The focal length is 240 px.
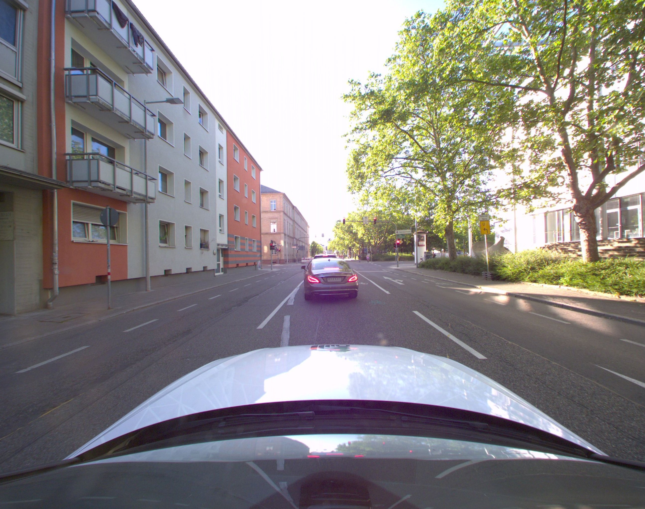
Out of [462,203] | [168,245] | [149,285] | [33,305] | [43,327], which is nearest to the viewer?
[43,327]

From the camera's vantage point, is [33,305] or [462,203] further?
[462,203]

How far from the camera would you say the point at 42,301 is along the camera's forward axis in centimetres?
725

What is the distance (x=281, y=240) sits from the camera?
46.6 meters

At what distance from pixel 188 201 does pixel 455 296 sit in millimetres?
15277

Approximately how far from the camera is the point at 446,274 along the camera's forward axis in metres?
16.8

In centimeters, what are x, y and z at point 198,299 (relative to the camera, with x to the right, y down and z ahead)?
(-499, 178, 936)

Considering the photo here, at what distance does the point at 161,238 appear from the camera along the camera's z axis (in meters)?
12.7

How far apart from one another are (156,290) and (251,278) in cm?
737

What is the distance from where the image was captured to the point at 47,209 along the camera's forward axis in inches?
290

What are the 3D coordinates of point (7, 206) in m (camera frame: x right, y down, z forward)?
(-8.95, -1.29, 6.76)

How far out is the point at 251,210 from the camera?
87.1 ft

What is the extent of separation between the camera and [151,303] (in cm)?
860

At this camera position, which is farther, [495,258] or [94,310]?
[495,258]

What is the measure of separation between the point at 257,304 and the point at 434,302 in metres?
5.69

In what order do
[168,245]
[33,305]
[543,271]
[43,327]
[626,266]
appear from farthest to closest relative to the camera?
[168,245], [543,271], [626,266], [33,305], [43,327]

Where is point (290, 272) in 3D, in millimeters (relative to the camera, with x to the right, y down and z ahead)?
(-3497, 1873, 23122)

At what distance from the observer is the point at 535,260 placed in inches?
434

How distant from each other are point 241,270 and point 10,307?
54.5ft

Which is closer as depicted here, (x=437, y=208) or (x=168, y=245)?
(x=168, y=245)

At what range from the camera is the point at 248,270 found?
25587 mm

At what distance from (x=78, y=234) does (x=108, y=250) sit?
3.22 feet

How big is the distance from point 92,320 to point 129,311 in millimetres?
982
